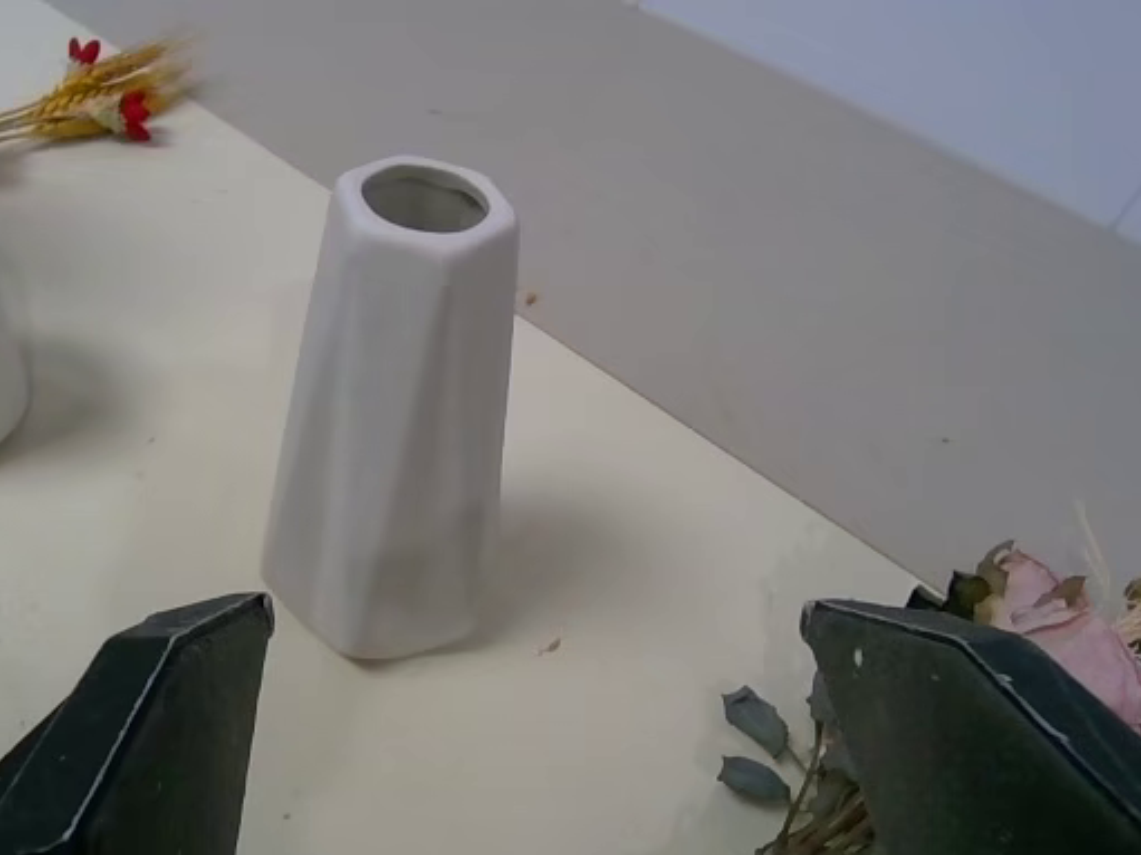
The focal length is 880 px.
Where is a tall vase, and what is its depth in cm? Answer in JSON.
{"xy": [394, 411], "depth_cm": 21.9}
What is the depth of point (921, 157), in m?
0.583
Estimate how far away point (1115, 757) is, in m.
0.063
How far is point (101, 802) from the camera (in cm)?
6.0
